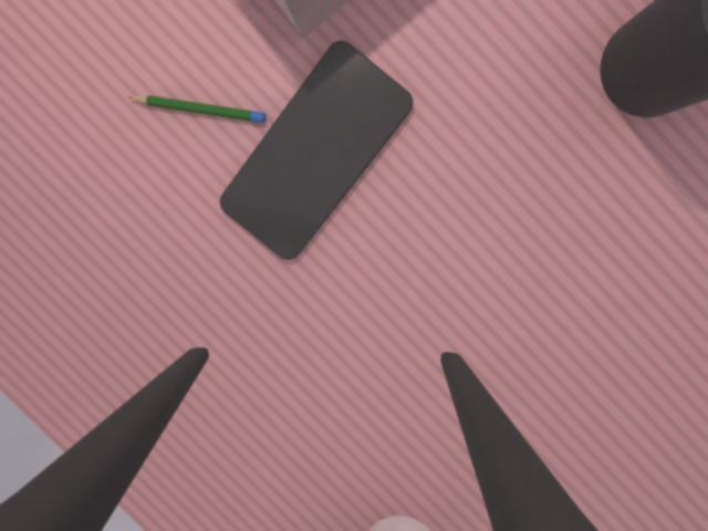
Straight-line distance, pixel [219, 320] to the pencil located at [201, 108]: 17 cm.
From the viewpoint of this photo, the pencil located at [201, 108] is 33 cm away.
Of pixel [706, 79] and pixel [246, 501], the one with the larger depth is pixel [246, 501].
